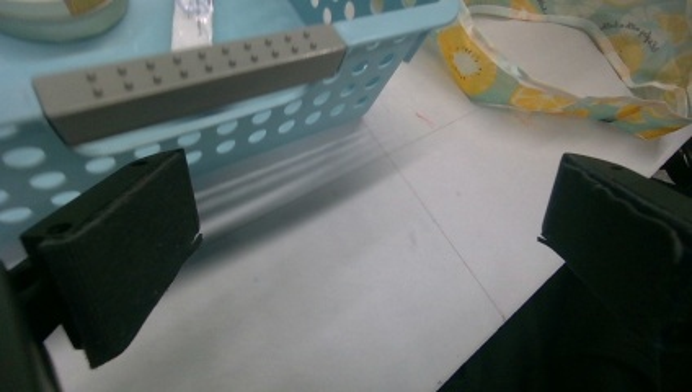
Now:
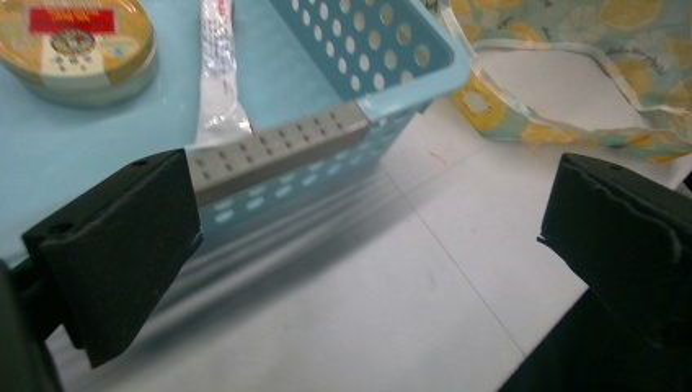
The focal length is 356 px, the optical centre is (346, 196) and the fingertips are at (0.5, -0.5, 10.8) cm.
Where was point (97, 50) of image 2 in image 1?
out of view
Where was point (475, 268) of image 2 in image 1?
[458, 231]
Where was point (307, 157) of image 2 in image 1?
[278, 80]
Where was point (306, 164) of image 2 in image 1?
[278, 93]
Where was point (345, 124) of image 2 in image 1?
[319, 46]
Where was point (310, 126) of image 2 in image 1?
[280, 43]
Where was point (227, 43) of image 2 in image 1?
out of view
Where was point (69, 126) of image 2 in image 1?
[28, 59]
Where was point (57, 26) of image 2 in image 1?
out of view
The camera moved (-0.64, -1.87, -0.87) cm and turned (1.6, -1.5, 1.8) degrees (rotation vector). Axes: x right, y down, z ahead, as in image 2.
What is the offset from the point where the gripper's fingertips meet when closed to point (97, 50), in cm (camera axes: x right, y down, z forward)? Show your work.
In image 1: out of view, so can't triangulate
Depth by eye ≈ 17.3 cm
Right of the camera ≈ -12.3 cm
Down from the camera ≈ -7.2 cm
Offset = (right, down, depth) − fingertips = (-12.3, -7.2, 17.3) − (0.5, -0.5, 10.8) = (-12.8, -6.7, 6.5) cm
Would the fingertips close on that exact spot? no
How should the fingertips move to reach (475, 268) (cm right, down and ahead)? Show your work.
In image 1: (458, 231)
Lens distortion: small
Without the rotation = (458, 231) rotated by (-1.6, 1.5, -1.8) degrees = (470, 238)
Parallax in y = 238 − 268 = -30 px
Pixels from centre = 238 − 196 = 42 px
Depth = (focal length × move down − pixels from centre × move ahead) ÷ parallax = (356 × (-1.87) − 42 × (-0.87)) ÷ (-30) = (-665.72 − (-36.54)) ÷ (-30) = -629.18 ÷ (-30) = 21.0 cm
Right of the camera = (x − centre x) × depth ÷ focal length = (475 − 346) × 21.0 ÷ 356 = 7.6 cm
Down from the camera = (y − centre y) × depth ÷ focal length = (268 − 196) × 21.0 ÷ 356 = 4.2 cm
Offset = (right, down, depth) − fingertips = (7.6, 4.2, 21.0) − (0.5, -0.5, 10.8) = (7.1, 4.7, 10.2) cm
Would the fingertips close on that exact spot? no
